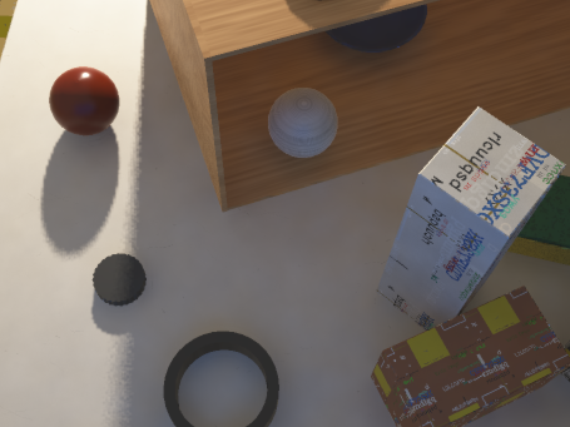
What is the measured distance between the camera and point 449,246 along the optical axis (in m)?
0.552

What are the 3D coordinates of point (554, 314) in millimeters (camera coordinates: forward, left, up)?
(706, -241, -91)

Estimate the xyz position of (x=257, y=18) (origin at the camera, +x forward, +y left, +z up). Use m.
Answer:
(0.543, 0.019, 0.137)

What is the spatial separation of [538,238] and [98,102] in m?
0.420

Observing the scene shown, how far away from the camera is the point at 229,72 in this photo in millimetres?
808

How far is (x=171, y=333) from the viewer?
2.270ft

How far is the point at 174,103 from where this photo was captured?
2.613 feet

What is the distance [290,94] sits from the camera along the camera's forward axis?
72.4 cm

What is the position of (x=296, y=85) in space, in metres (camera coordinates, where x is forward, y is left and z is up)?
(0.802, -0.011, 0.132)

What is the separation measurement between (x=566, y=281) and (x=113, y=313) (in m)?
0.413

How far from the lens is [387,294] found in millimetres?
697

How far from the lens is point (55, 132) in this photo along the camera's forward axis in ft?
2.555

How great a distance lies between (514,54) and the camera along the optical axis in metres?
0.825

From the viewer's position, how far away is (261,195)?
74.6cm
